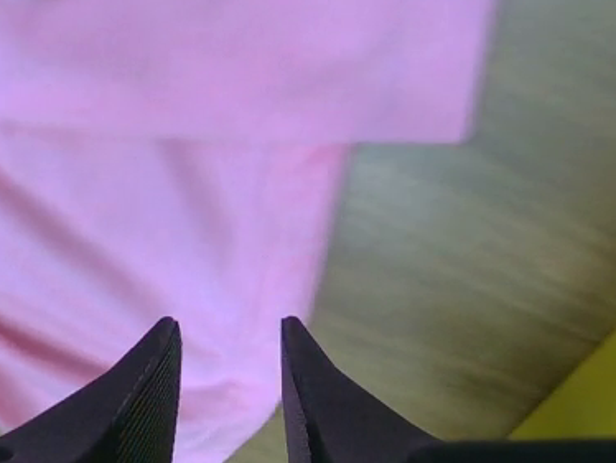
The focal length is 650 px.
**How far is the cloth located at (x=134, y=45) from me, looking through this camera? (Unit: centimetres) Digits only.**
19.4

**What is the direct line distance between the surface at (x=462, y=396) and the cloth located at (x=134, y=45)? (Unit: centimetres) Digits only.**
18.3

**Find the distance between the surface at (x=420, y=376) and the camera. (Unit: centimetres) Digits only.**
26.1

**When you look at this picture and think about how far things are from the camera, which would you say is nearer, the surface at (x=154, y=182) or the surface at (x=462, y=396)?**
surface at (x=154, y=182)

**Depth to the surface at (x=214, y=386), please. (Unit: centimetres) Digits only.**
26.5

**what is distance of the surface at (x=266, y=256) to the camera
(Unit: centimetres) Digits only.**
23.2

